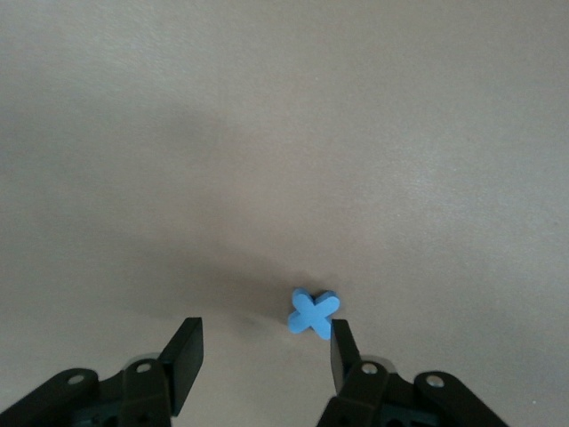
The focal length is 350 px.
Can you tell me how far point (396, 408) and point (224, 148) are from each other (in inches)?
5.07

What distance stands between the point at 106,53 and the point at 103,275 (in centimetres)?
10.9

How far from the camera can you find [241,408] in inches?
7.58

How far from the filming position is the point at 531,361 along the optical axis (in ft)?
0.626

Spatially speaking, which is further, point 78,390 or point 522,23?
point 522,23

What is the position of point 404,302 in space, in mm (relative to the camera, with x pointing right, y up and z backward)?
(62, -46, -183)

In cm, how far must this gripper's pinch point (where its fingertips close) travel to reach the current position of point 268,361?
2.9

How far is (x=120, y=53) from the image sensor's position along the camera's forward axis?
16.0cm

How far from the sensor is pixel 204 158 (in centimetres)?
16.8

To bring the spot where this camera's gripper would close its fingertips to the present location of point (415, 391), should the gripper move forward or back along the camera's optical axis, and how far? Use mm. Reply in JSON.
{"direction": "back", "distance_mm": 59}

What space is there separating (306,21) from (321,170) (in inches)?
2.71

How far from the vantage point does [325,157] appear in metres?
0.169

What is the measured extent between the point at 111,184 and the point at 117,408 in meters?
0.106

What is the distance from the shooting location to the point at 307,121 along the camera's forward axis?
0.166 metres

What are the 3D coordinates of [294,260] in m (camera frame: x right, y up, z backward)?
(0.004, -0.022, -0.178)

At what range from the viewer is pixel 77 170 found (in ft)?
0.553

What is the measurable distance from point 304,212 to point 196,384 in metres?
0.113

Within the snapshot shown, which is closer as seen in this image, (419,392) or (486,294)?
(419,392)

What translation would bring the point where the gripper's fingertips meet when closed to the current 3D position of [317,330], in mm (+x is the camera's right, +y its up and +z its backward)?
(26, 5, -9)

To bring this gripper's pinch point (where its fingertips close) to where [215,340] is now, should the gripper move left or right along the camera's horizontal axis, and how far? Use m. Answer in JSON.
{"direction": "left", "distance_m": 0.028}

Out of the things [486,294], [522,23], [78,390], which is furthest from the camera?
[486,294]

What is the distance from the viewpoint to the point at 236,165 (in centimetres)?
16.9

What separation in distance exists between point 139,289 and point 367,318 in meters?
0.122

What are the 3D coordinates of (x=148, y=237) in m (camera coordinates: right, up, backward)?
(-0.070, -0.010, -0.175)

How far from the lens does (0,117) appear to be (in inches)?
6.45

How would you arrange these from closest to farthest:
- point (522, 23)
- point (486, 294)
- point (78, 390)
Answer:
point (78, 390) → point (522, 23) → point (486, 294)

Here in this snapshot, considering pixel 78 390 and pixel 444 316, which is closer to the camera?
pixel 78 390
